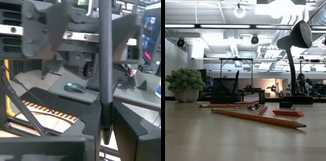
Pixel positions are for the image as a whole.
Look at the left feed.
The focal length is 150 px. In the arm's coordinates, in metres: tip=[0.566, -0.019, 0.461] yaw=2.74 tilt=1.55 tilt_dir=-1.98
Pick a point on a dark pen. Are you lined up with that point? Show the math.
Dark pen: pixel (104, 58)
Where the gripper would land if lowered straight down: (108, 105)
Offset right in the image ≈ -0.010 m
Offset up in the image ≈ 0.004 m
Image right, in the arm's axes = (cos(yaw), sin(yaw)) = (cos(2.74), sin(2.74)) = (-0.920, 0.391)
Image up, in the arm's axes = (-sin(yaw), cos(yaw)) = (-0.391, -0.920)
Move = offset right · image right + offset up · image up = -0.010 · (-0.920, 0.391) + 0.004 · (-0.391, -0.920) = (0.008, -0.008) m
Target = tip + move = (0.566, -0.019) + (0.008, -0.008) = (0.574, -0.027) m
Distance to move = √(0.008² + (-0.008)²) = 0.011 m
Lined up (within 0.02 m)? 0.011 < 0.02, so yes
